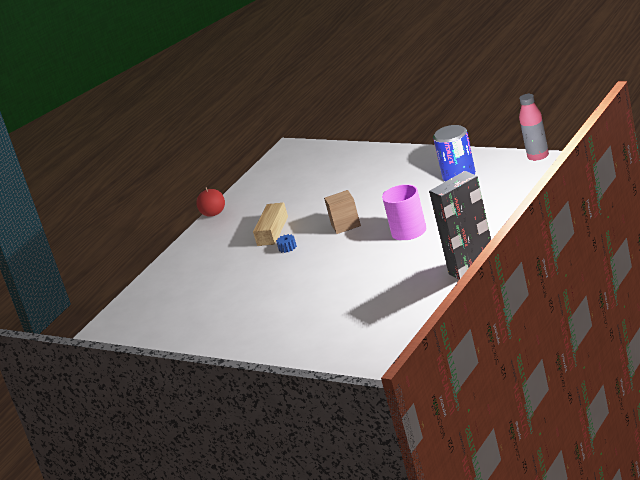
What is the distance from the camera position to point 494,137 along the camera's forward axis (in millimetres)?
5712

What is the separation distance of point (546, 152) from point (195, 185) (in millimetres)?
2421

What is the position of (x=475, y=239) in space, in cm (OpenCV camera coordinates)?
(30.5, -0.1, 334.1)

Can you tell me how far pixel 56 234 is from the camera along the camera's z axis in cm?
586.8

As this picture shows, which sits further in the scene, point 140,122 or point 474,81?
point 140,122

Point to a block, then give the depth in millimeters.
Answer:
[270,224], 3658 millimeters

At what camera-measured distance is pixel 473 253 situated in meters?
3.349

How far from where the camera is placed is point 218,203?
150.01 inches

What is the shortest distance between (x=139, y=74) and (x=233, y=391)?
406.8 centimetres

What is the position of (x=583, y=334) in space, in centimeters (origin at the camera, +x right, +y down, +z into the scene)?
(53.4, 19.1, 345.5)

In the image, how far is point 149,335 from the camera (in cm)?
345.4

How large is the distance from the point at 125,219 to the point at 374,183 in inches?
86.46

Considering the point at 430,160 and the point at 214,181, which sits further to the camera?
the point at 214,181

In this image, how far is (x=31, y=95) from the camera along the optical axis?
6764 millimetres

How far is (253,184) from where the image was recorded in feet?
12.897

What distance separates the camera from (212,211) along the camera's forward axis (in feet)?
12.505

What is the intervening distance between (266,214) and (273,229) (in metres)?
0.060
